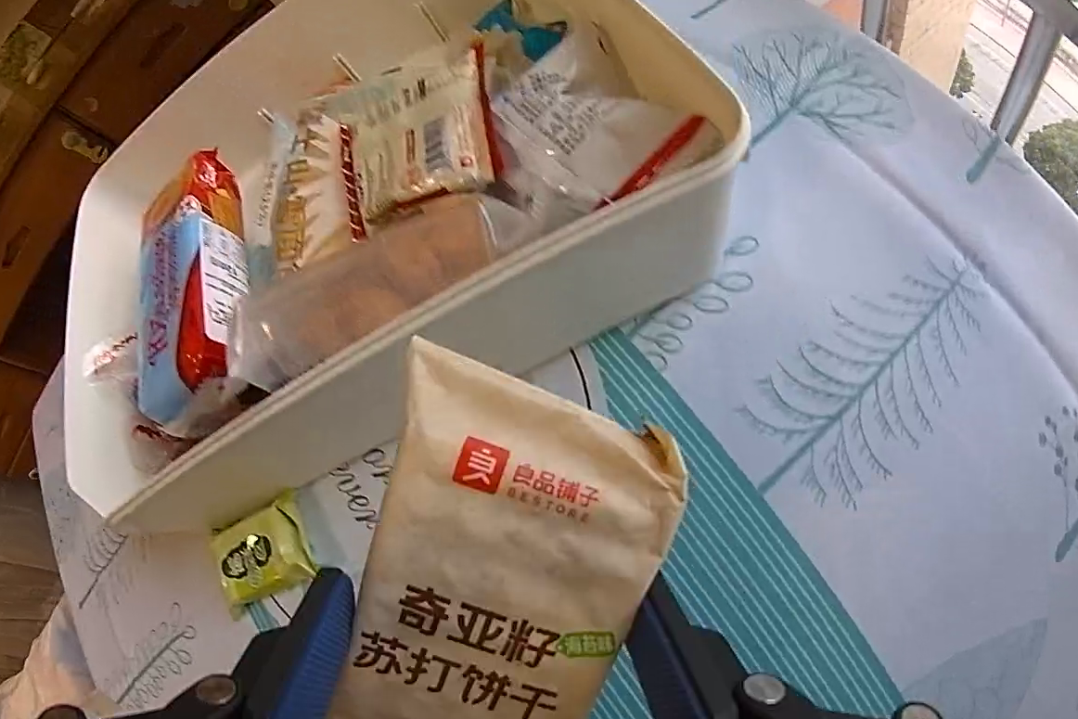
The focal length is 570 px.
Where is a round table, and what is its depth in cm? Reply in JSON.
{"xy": [949, 365], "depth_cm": 17.1}
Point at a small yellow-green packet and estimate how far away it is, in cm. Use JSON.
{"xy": [259, 550], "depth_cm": 25.7}
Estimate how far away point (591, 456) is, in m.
0.106
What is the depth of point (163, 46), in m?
0.610
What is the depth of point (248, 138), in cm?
31.9
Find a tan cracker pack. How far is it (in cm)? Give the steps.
Pixel: (504, 589)
Edges: (364, 571), (625, 637)
Size in pixels = sqrt((625 - 364)**2 + (637 - 571)**2) = 269 px
Physical size ~ 5.4 cm
Distance = focal length * physical size / size in pixels = 570 * 5.4 / 269 = 11.4 cm
